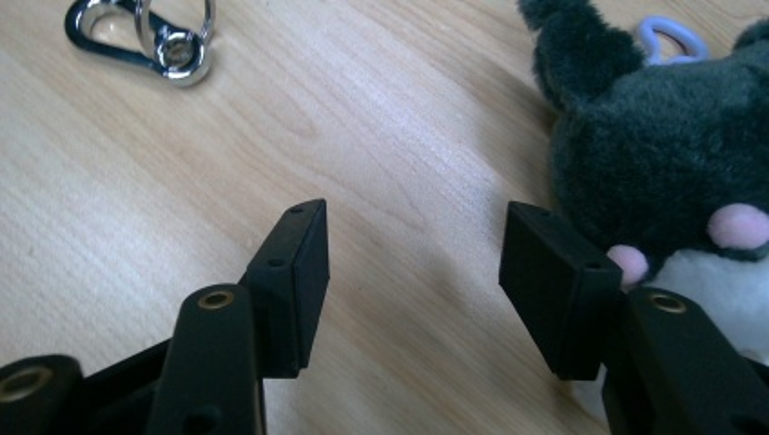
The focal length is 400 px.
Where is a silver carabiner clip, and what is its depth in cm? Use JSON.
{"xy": [175, 57], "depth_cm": 12.5}
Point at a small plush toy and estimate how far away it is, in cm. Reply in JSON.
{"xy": [661, 133], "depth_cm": 9.3}
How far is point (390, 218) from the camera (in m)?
0.127
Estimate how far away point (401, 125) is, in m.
0.135
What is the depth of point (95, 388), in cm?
6.0
